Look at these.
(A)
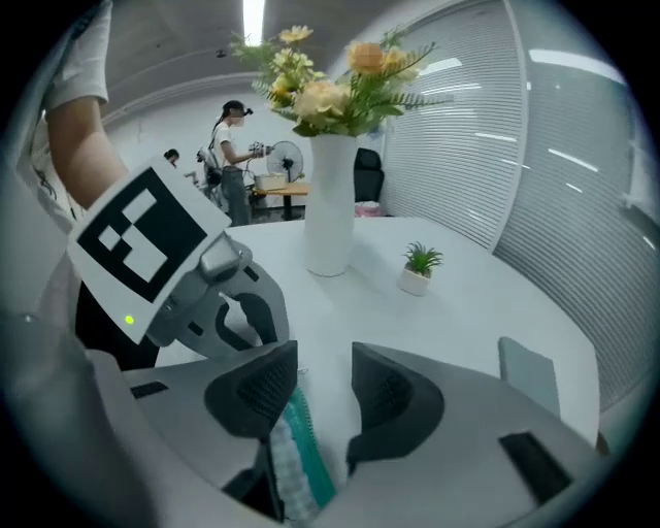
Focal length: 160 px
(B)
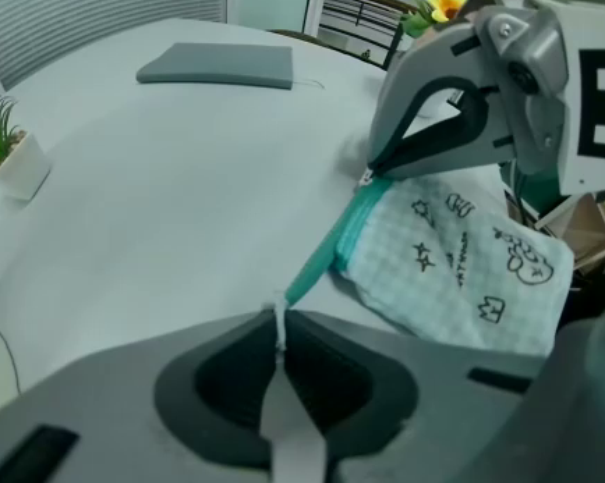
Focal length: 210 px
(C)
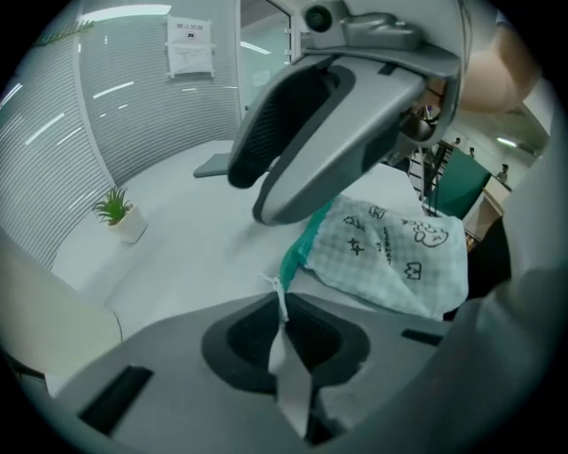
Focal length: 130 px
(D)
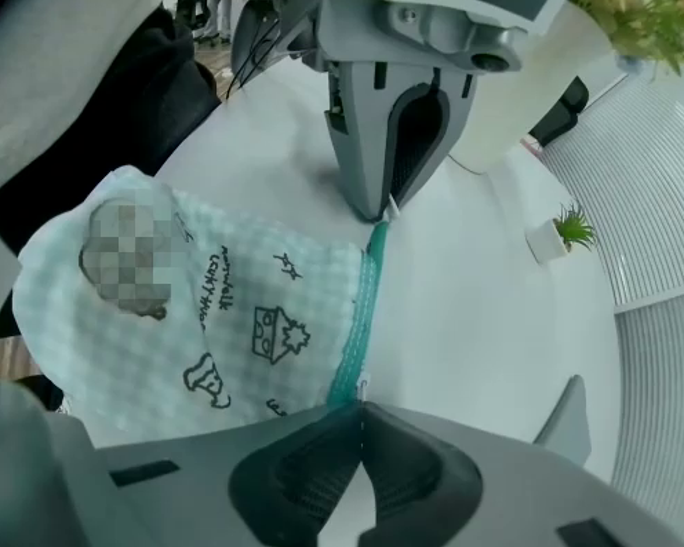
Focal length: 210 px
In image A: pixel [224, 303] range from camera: 11 centimeters
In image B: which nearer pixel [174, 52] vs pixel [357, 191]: Pixel [357, 191]
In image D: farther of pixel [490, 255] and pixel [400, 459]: Pixel [490, 255]
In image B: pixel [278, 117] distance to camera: 19 centimeters
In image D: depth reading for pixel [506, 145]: 19 centimeters
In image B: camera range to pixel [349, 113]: 22 centimeters
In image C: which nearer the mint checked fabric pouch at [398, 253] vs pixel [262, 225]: The mint checked fabric pouch at [398, 253]
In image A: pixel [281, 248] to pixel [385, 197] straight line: 123 centimeters
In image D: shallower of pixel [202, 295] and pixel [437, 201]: Pixel [202, 295]
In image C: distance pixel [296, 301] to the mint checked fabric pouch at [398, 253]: 11 centimeters
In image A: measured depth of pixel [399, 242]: 45 centimeters
